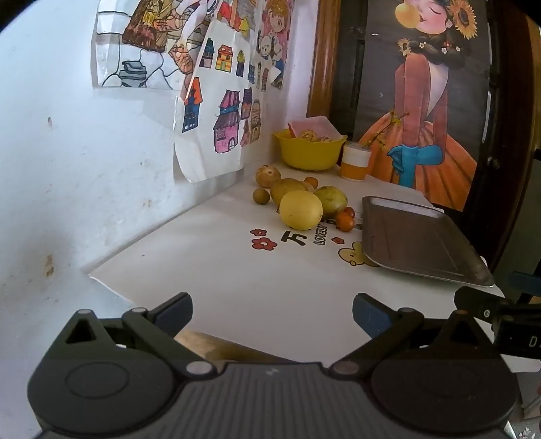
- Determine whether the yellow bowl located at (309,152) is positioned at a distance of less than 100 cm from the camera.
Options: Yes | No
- Yes
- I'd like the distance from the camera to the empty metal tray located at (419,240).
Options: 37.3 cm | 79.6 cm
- 37.3 cm
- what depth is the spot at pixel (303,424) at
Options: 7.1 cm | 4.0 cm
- 4.0 cm
